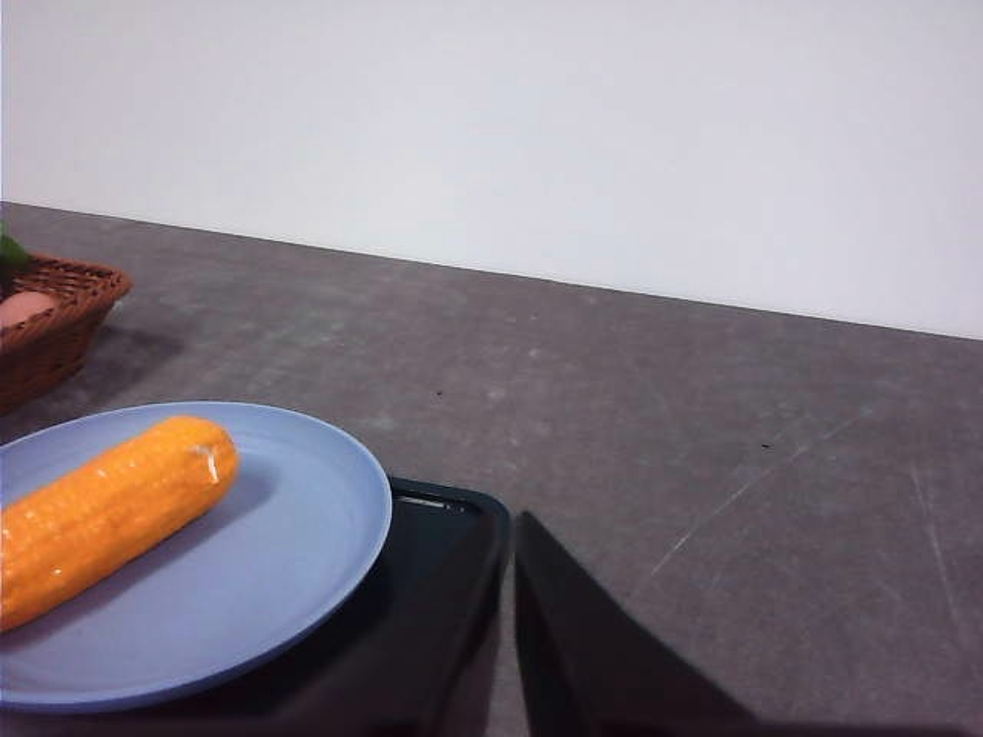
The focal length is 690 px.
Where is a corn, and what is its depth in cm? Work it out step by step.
Location: (106, 515)
Endpoints: (78, 469), (130, 560)
Size in pixels = √((130 − 78)² + (560 − 469)²) = 105 px
Actual size ≈ 4.3 cm
Distance from the camera = focal length × actual size ÷ size in pixels = 690 × 4.3 ÷ 105 = 28.3 cm
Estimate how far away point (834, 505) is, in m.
0.410
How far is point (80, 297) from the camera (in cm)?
43.0
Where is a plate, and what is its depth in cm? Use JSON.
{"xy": [291, 576], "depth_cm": 30.5}
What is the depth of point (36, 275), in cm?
48.3
